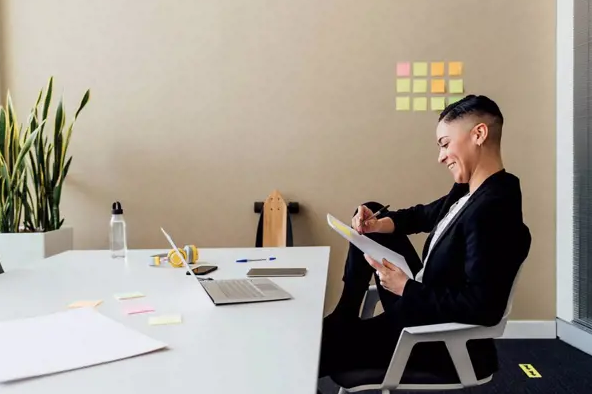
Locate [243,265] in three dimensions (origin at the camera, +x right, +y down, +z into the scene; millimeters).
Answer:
(-187, 244, 2132)

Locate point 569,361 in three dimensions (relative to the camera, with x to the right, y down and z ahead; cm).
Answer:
(143, 86, 313)

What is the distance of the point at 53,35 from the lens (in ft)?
11.9

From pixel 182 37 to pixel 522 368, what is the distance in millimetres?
2655

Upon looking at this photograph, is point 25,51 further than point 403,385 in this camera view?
Yes

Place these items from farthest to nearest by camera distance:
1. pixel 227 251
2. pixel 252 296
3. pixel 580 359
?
pixel 580 359 > pixel 227 251 > pixel 252 296

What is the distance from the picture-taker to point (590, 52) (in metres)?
3.25

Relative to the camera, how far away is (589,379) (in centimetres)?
284

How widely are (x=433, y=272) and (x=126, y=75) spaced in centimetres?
259

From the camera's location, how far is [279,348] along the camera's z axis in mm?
1109

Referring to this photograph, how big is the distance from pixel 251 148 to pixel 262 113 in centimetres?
22

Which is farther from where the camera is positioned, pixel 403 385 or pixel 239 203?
pixel 239 203

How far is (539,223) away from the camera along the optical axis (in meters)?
3.59

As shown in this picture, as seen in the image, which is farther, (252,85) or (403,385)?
(252,85)

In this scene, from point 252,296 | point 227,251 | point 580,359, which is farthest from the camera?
point 580,359

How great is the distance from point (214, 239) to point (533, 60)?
219 cm

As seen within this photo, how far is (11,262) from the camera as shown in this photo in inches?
122

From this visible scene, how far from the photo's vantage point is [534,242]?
142 inches

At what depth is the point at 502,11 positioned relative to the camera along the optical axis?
3533 millimetres

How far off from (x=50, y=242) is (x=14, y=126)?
0.65 meters

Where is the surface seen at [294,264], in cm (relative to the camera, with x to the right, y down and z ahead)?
(-1, 24, 211)

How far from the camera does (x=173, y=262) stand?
6.84 ft

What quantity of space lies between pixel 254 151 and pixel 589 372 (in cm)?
216
